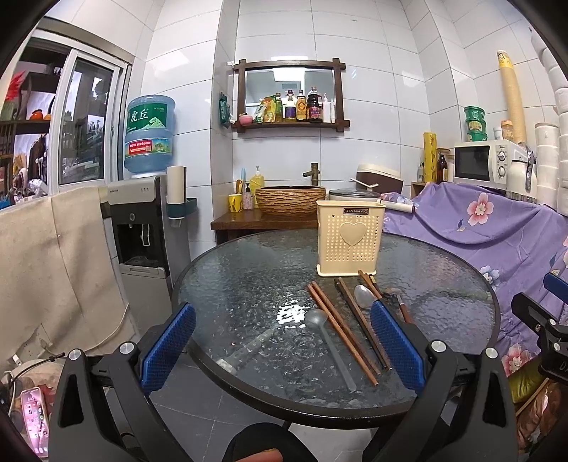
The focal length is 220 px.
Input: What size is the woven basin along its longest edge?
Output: Around 33.8 cm
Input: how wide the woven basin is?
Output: Around 14.0 cm
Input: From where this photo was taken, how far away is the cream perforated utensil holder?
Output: Around 42.5 cm
